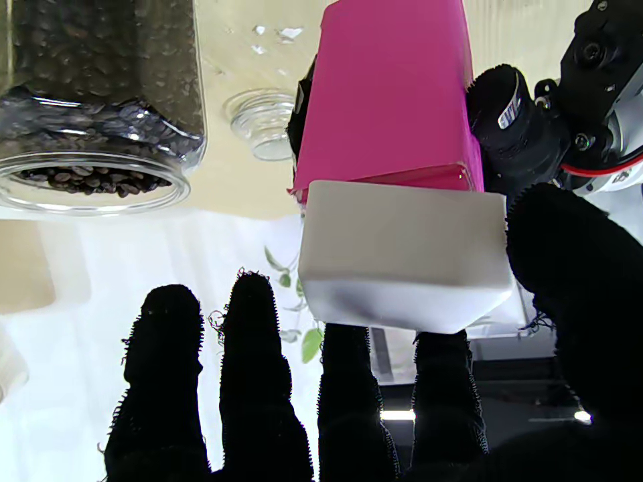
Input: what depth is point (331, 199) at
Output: 0.091 m
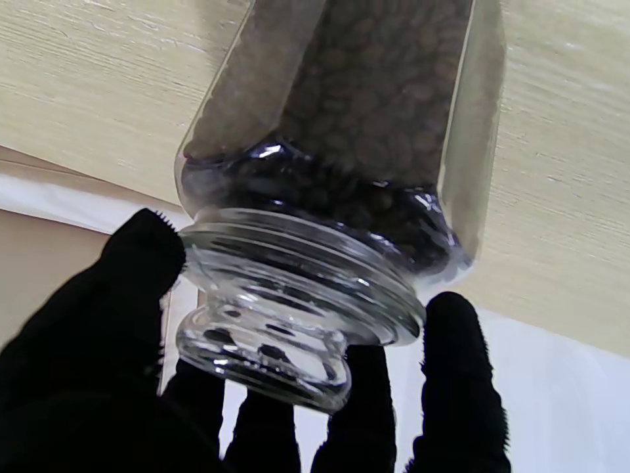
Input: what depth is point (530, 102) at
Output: 0.211 m
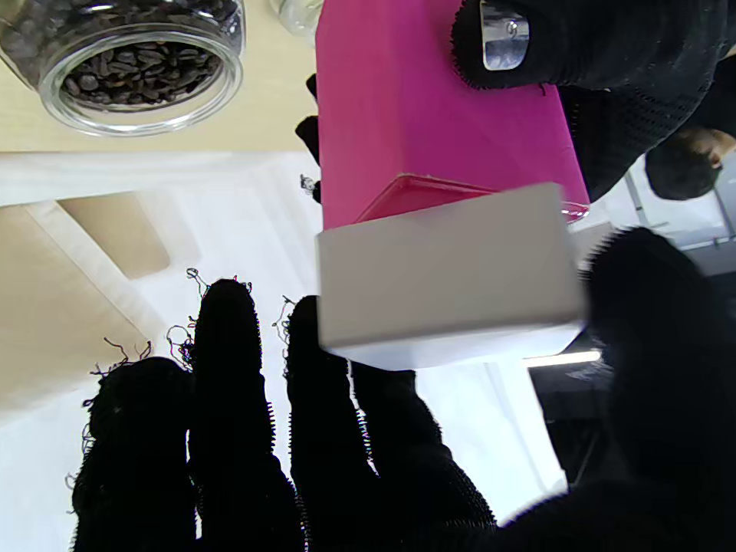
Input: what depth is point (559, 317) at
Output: 0.077 m
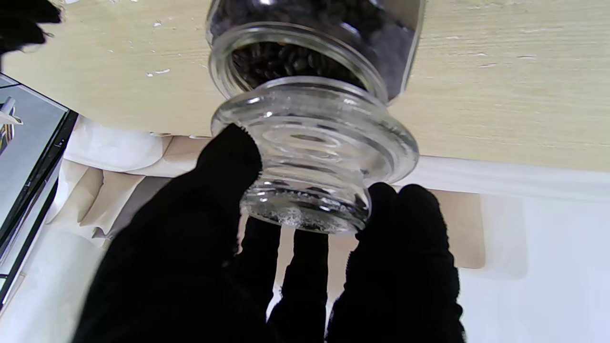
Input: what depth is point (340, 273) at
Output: 0.392 m
